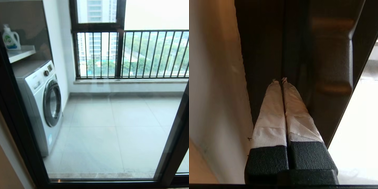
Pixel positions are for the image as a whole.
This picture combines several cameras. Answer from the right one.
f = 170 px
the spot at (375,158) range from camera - 123 cm
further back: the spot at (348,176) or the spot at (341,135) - The spot at (341,135)
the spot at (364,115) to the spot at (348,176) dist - 57 cm
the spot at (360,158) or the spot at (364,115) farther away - The spot at (364,115)
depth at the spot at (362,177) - 113 cm
